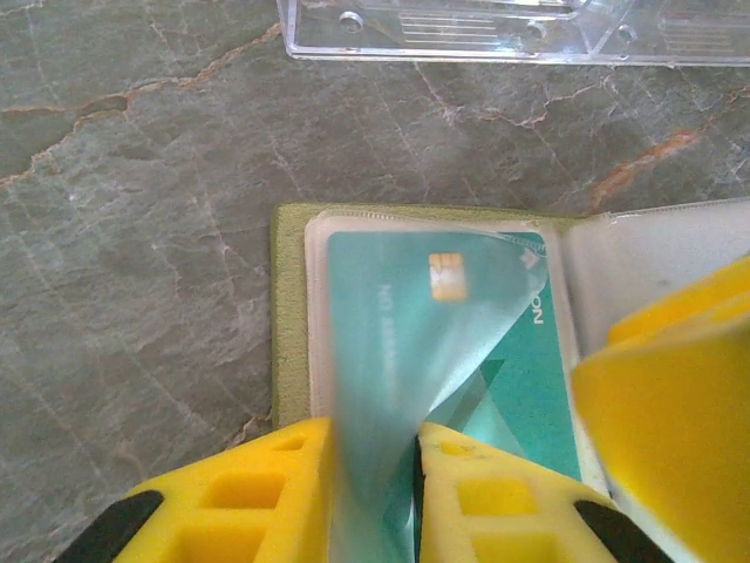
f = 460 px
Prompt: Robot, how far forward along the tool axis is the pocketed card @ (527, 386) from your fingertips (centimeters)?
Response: Something like 1.4 cm.

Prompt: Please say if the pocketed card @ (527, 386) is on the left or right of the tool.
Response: Right!

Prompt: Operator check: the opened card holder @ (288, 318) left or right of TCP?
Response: I'd say left.

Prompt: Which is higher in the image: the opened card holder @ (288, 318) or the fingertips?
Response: In the image, the opened card holder @ (288, 318) appears higher than the fingertips.

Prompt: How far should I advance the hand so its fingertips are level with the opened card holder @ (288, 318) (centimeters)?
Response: Around 2.0 cm forward.

